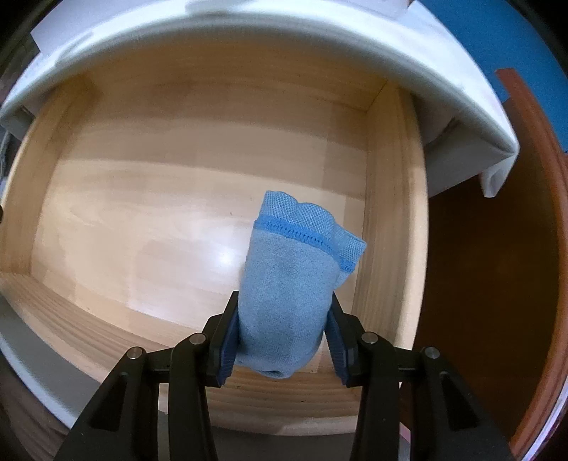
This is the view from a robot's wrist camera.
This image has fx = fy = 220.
range to the point at (121,279): 15.4 centimeters
straight-line distance the point at (297,314) to the point at (371,196): 13.0 centimeters
distance the point at (121,279) to the point at (148,211): 6.6 centimeters
the point at (148,211) depth: 16.4 centimeters
the point at (371,196) camera range: 17.5 centimeters
the point at (362,237) camera range: 18.0 centimeters
camera-to-point at (276,135) distance: 18.5 centimeters
the point at (297,314) camera depth: 9.0 centimeters
